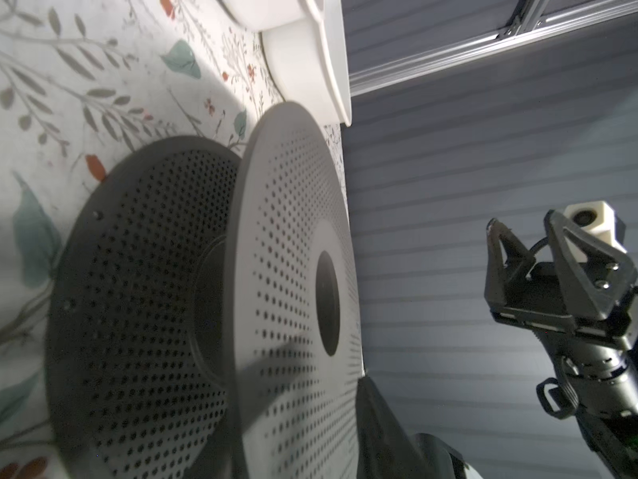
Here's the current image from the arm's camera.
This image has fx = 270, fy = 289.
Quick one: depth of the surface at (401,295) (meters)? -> 0.691 meters
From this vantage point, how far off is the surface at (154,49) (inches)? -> 5.2 inches
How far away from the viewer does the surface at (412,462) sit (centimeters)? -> 6.2 centimeters
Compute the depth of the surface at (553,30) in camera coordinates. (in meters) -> 0.643 meters
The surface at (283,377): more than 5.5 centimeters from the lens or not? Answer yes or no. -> Yes
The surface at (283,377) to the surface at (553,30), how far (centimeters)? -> 92.3 centimeters
